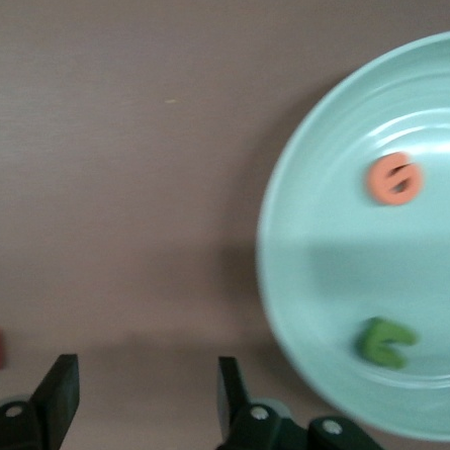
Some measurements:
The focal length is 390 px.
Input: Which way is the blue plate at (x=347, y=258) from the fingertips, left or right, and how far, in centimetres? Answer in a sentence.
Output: With respect to the gripper tips, the lateral displacement of the blue plate at (x=347, y=258) is 10 centimetres right.
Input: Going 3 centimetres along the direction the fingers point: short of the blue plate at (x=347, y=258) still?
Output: Yes
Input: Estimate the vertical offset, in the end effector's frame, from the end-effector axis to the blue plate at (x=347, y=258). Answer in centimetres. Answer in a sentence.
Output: The up/down move of the end effector in its own frame that lines it up with the blue plate at (x=347, y=258) is 4 centimetres up.
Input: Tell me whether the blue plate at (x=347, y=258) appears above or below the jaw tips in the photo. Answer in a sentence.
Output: In the photo, the blue plate at (x=347, y=258) is above the jaw tips.
